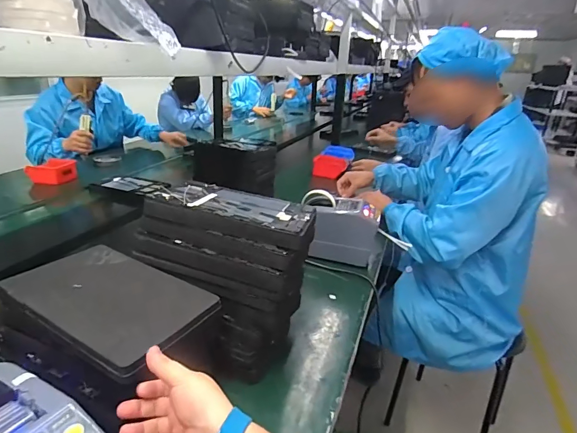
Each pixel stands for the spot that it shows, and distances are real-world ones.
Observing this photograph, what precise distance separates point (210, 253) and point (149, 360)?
19.3cm

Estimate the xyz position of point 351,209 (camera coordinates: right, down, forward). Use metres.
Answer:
(0.148, -0.017, 0.910)

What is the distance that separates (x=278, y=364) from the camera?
585mm

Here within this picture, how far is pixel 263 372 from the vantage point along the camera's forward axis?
0.538 m

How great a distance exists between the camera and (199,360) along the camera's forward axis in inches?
19.96

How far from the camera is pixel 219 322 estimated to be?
53.6 cm

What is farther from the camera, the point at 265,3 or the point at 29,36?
the point at 265,3

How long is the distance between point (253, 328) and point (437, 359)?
0.771m

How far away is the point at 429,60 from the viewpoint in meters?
0.979

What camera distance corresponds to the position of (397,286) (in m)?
1.193

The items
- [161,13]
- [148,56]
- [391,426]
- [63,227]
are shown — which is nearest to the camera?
[148,56]

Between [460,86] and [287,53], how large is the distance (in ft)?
1.706

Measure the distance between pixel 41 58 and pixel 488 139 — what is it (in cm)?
93.0

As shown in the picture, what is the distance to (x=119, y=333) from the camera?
0.402 metres

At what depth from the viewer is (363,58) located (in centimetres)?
265.6

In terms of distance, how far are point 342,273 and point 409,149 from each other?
1474mm

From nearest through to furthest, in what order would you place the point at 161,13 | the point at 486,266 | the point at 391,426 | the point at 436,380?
the point at 161,13
the point at 486,266
the point at 391,426
the point at 436,380

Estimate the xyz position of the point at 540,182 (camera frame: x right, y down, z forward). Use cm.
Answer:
(59.3, -8.0, 92.6)

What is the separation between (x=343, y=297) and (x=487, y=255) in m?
0.466

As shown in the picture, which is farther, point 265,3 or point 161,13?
point 265,3

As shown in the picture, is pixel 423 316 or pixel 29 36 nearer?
pixel 29 36

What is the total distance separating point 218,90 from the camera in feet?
6.778

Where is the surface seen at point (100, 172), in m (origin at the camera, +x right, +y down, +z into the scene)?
(-0.783, -0.181, 1.539)
